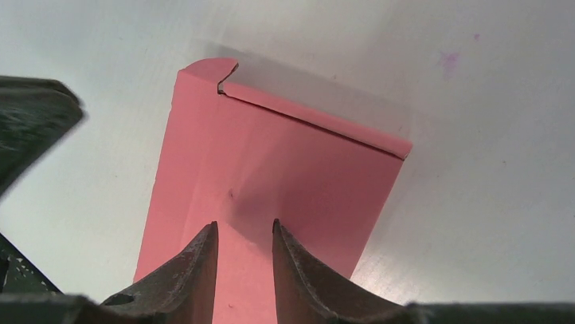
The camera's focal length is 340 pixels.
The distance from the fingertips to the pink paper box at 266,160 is 3.2 cm.
